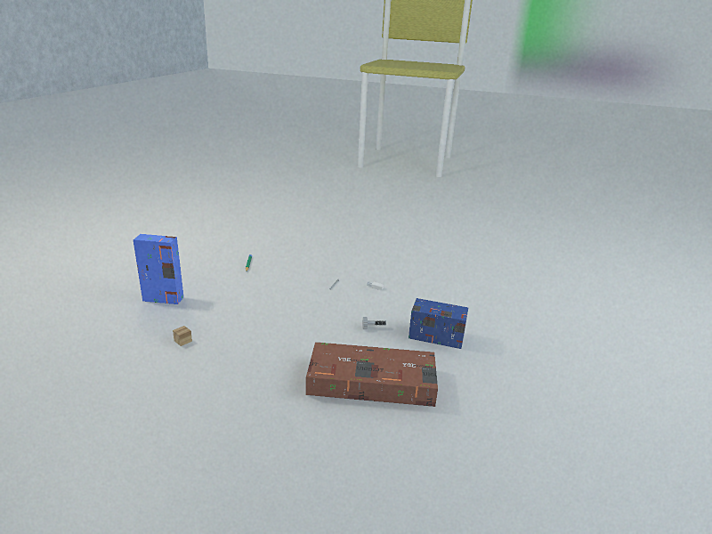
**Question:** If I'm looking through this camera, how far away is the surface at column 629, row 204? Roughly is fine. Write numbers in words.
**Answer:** Two hundred nineteen centimetres

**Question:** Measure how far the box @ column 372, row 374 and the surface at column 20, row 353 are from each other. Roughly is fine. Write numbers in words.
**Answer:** Seventy-five centimetres

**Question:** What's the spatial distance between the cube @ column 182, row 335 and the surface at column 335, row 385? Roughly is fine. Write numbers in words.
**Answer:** Thirty-eight centimetres

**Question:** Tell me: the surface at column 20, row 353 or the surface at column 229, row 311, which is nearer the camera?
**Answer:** The surface at column 20, row 353

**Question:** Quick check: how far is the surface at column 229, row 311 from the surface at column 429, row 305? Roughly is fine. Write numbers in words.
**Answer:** Forty-nine centimetres

